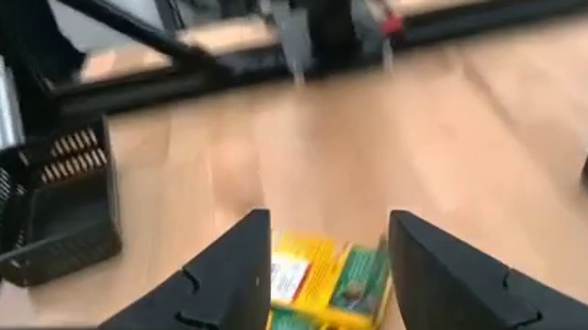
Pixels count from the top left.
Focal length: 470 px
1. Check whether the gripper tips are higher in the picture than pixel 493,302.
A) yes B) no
A)
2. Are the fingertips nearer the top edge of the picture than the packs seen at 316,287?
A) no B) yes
B)
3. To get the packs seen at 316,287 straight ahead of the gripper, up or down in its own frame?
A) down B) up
A)
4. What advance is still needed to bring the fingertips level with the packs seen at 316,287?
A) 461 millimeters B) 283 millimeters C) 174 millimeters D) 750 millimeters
C)
